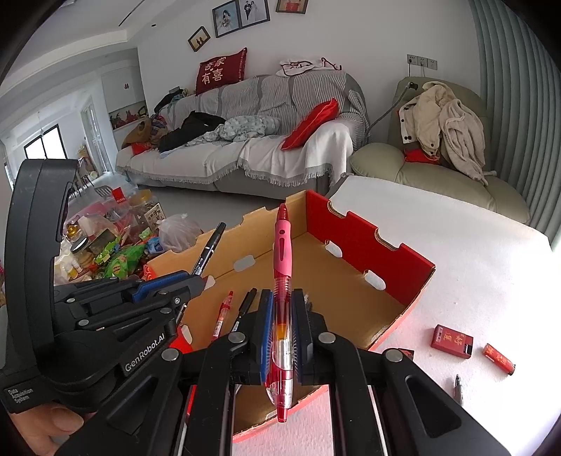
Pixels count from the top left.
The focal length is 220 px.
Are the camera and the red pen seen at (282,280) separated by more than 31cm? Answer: No.
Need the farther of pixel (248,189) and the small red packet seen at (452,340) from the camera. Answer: Pixel (248,189).
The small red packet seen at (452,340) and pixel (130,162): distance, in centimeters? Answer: Around 285.4cm.
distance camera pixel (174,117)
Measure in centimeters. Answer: Around 199.0cm.
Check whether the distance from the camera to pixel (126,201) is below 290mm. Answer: No.
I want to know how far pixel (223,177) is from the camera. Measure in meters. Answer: Around 1.366m.
